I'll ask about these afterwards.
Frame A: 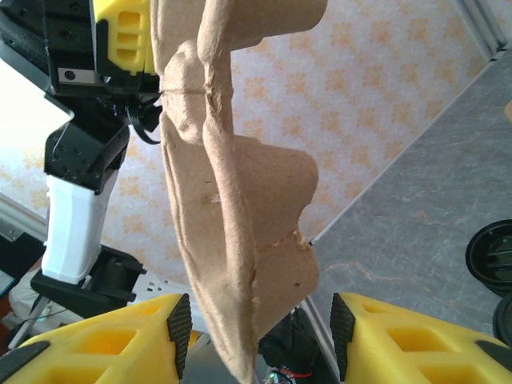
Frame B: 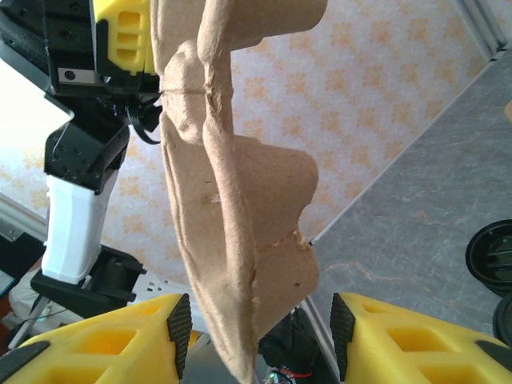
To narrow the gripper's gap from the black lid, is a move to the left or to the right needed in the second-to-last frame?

right

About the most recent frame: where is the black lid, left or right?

right

